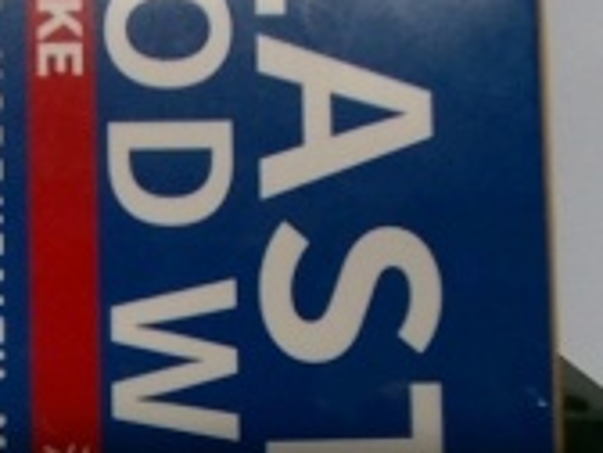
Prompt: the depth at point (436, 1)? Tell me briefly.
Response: About 7.1 centimeters from the camera.

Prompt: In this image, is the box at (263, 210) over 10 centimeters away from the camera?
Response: no

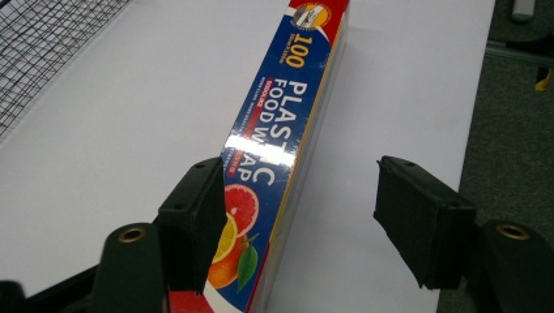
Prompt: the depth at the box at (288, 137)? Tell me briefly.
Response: About 19.1 centimeters from the camera.

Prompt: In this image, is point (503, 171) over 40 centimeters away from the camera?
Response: yes

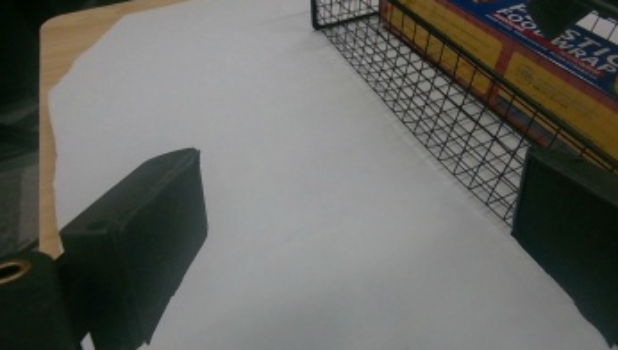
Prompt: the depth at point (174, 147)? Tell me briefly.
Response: About 26.6 centimeters from the camera.

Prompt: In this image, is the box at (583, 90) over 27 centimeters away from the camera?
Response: no

